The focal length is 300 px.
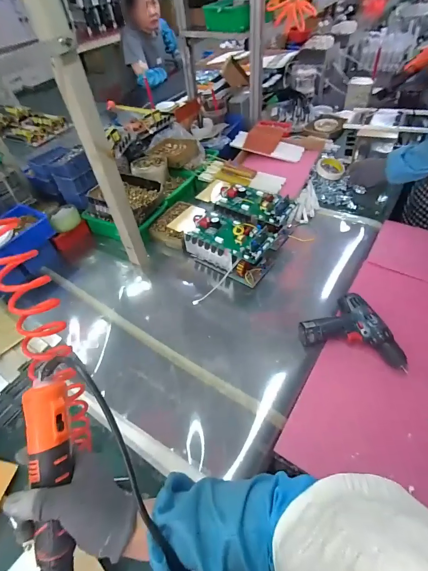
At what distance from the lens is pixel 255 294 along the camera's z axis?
2.691 feet

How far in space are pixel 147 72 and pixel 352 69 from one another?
135.8 cm

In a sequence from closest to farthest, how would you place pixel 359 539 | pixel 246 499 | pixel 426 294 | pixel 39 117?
pixel 359 539, pixel 246 499, pixel 426 294, pixel 39 117

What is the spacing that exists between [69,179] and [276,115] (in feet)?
3.49

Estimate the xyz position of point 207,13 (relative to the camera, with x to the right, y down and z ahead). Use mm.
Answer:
(-25, -1062, 1179)

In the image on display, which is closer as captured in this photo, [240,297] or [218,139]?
[240,297]

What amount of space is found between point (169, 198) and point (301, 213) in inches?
17.82

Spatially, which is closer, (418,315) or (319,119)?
(418,315)

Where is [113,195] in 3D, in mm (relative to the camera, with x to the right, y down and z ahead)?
(-244, -220, 735)

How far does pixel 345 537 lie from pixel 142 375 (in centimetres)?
54.7

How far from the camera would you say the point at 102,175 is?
700mm

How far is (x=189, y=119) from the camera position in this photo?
1.33 metres

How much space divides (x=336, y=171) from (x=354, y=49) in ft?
4.94

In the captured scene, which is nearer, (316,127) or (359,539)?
(359,539)

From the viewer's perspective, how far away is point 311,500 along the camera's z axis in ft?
0.93

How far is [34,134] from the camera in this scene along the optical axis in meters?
1.69

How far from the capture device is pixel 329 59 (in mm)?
1639

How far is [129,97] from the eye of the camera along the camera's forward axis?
7.387ft

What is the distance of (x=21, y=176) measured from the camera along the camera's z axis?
106.4cm

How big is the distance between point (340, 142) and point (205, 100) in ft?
2.06

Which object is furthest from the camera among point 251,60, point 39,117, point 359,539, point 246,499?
point 39,117

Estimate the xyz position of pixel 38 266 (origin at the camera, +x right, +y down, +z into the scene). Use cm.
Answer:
(-56.3, -5.9, 96.9)

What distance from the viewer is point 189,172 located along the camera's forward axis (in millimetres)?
1129
